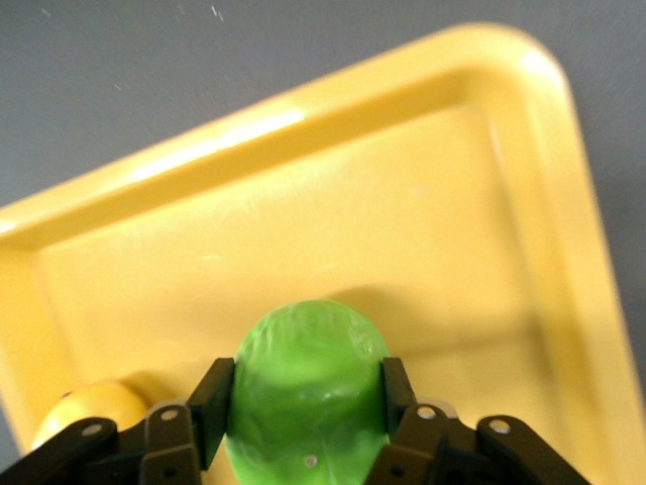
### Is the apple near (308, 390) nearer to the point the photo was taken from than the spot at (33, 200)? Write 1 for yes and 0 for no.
1

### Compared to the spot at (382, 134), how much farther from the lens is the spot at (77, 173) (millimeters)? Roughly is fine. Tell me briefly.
Estimated 42 millimeters.

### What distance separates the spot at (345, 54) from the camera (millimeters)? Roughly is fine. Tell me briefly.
Around 178 millimeters.

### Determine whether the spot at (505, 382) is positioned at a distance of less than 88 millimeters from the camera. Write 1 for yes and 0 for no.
0

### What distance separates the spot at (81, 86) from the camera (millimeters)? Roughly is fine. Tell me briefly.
Around 213 millimeters.

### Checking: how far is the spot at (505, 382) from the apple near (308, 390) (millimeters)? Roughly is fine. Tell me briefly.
Around 107 millimeters, point to point.

